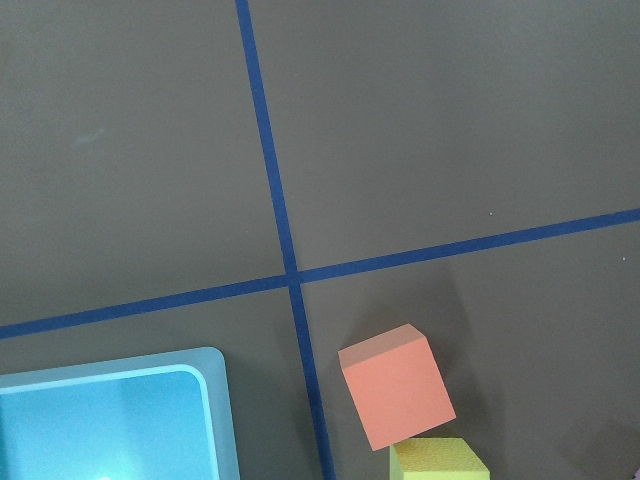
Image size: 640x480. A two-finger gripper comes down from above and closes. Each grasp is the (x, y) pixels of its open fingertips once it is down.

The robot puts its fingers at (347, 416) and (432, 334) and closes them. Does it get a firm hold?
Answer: Yes

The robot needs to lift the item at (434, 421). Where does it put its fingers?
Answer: [[339, 401], [443, 361]]

